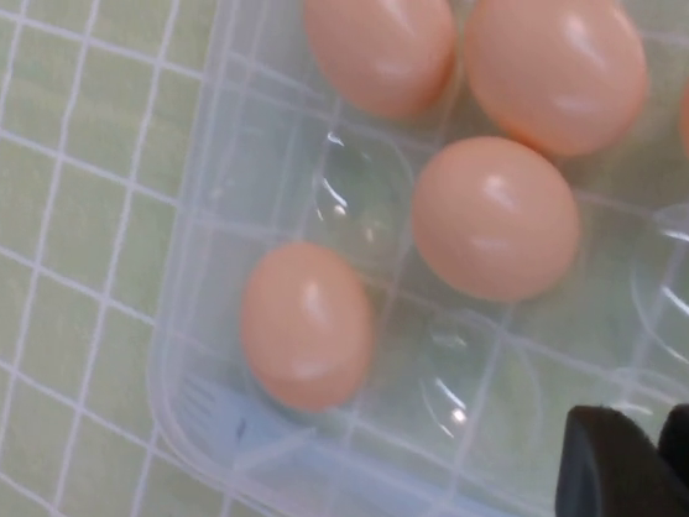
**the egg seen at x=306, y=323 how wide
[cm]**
4.1

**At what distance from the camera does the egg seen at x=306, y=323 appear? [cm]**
22.0

